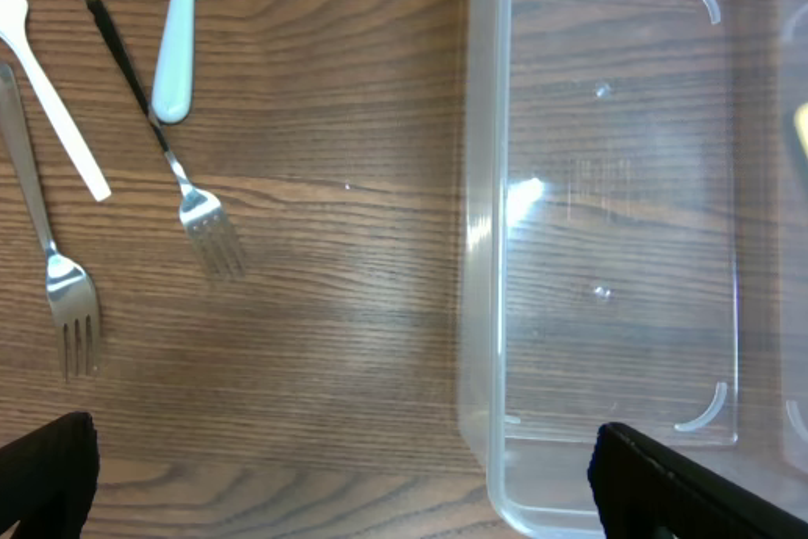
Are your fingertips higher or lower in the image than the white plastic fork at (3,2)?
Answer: Lower
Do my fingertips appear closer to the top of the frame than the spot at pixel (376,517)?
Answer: Yes
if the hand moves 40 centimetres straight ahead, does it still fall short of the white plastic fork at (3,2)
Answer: No
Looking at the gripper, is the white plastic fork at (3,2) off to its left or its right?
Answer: Left
